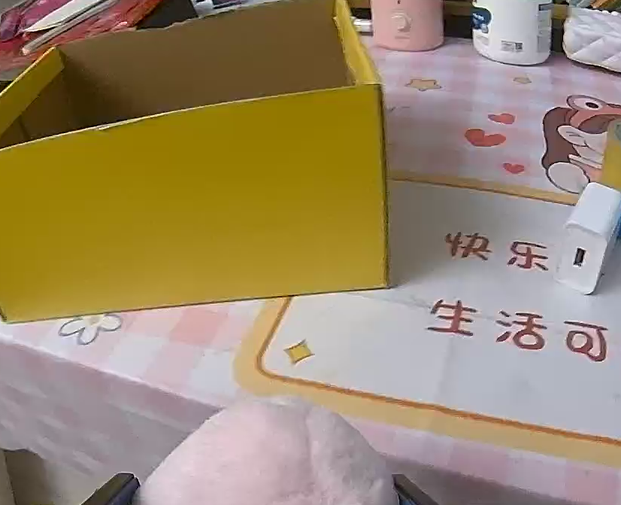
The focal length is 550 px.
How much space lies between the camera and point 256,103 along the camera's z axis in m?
0.242

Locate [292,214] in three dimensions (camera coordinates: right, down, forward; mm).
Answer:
(-9, -19, 280)

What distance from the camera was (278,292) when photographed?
31.2cm

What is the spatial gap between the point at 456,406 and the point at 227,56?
33.9 centimetres

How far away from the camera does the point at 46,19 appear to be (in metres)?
0.772

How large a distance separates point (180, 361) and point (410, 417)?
0.400 ft

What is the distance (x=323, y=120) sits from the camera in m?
0.248

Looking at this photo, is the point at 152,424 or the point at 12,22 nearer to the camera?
the point at 152,424

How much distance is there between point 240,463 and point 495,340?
7.82 inches

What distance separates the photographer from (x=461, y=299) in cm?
30.1

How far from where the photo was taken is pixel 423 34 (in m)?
0.622

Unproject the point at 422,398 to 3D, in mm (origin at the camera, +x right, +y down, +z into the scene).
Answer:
(53, 66, 252)

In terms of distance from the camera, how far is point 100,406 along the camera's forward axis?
1.012 ft

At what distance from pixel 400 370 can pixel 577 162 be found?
0.261 metres

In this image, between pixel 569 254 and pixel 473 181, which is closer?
pixel 569 254

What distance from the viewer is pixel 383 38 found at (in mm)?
643

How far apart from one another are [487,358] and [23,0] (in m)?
1.295

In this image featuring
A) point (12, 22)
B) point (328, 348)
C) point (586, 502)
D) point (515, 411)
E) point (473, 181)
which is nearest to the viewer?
point (586, 502)

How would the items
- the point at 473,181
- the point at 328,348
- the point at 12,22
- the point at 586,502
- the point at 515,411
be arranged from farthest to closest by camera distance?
the point at 12,22, the point at 473,181, the point at 328,348, the point at 515,411, the point at 586,502

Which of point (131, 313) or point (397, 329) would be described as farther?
point (131, 313)

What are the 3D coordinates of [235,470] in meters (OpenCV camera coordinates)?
(-0.015, 0.045, 0.109)

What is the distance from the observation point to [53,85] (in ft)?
1.317
